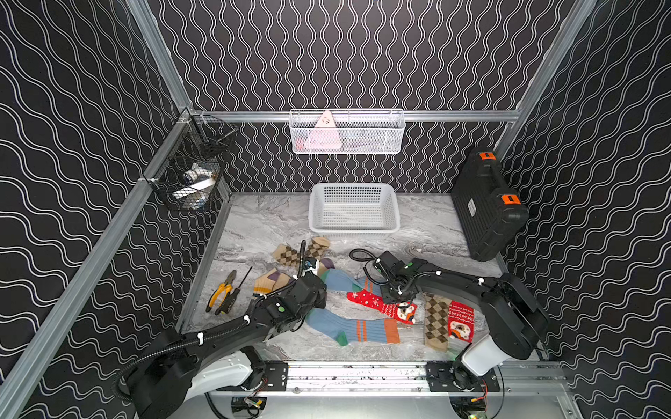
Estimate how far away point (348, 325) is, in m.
0.85
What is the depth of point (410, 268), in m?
0.67
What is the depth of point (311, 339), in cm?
83.0
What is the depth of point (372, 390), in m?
0.75
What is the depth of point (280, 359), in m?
0.80
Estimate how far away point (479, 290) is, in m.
0.50
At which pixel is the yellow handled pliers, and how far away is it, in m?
(218, 298), 0.910 m
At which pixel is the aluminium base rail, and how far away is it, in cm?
(282, 380), 74.7 cm
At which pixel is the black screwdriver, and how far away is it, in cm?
(229, 303), 87.8 cm
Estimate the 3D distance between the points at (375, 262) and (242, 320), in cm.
38.0
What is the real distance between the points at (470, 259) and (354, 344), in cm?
55.0
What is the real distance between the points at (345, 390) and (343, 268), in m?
0.39
